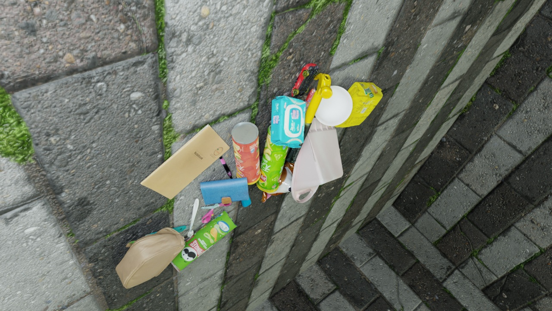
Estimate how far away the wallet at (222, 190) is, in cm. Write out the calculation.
Edge pixels: (202, 195), (248, 190)
Physical size across the view ≈ 13.3 cm
Size in pixels = √((248 − 202)² + (195 − 190)²) = 46 px
Focal length ≈ 400 px
Distance from the camera = focal length × physical size / size in pixels = 400 × 13.3 / 46 = 115.7 cm
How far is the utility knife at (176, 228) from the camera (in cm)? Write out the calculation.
Edge pixels: (149, 234), (186, 226)
Physical size across the view ≈ 11.3 cm
Size in pixels = √((186 − 149)² + (234 − 226)²) = 38 px
Distance from the camera = focal length × physical size / size in pixels = 400 × 11.3 / 38 = 118.9 cm
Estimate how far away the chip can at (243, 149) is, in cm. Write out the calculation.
Edge pixels: (246, 121), (248, 184)
Physical size across the view ≈ 17.2 cm
Size in pixels = √((248 − 246)² + (184 − 121)²) = 63 px
Distance from the camera = focal length × physical size / size in pixels = 400 × 17.2 / 63 = 109.2 cm
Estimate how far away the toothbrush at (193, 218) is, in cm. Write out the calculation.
Edge pixels: (198, 198), (189, 238)
Physical size across the view ≈ 12.3 cm
Size in pixels = √((198 − 189)² + (238 − 198)²) = 41 px
Distance from the camera = focal length × physical size / size in pixels = 400 × 12.3 / 41 = 120.0 cm
